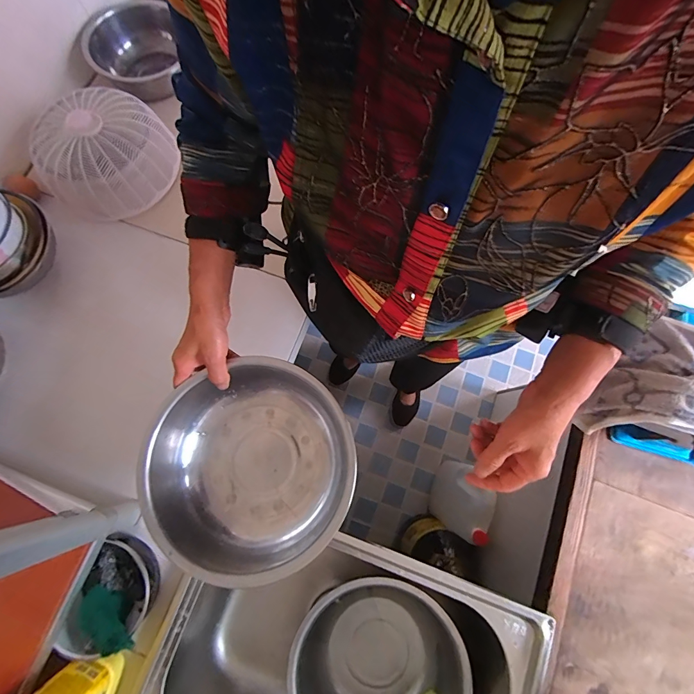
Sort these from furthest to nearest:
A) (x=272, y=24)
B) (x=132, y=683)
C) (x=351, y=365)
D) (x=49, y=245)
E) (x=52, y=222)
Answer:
(x=351, y=365) > (x=52, y=222) > (x=49, y=245) > (x=132, y=683) > (x=272, y=24)

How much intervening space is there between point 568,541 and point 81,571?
671 millimetres

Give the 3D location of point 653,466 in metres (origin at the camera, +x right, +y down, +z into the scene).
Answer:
(0.478, 0.187, 0.580)

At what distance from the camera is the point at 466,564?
92.9 centimetres

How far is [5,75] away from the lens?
0.656 m

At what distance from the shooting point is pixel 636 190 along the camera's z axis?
0.198m

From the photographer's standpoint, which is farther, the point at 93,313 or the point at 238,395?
the point at 93,313

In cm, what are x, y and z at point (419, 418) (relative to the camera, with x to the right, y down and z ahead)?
(24.7, 24.5, 127.2)

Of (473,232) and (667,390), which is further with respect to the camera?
(667,390)

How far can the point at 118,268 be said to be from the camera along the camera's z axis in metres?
0.753

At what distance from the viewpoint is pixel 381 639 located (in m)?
0.694

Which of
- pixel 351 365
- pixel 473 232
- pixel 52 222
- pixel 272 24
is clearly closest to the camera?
pixel 272 24

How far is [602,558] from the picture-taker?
55.0 cm

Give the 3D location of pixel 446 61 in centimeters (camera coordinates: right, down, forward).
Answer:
(4.3, -12.4, 16.1)

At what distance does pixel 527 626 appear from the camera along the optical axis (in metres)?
0.534

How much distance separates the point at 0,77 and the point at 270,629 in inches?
43.21

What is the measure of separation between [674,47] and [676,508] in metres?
0.679

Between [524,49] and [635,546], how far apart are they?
0.689 metres

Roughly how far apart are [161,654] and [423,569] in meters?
0.384

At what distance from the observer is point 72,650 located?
0.475 m

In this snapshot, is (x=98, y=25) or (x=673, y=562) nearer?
(x=673, y=562)

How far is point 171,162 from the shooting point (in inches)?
27.29

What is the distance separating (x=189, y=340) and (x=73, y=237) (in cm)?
45.5
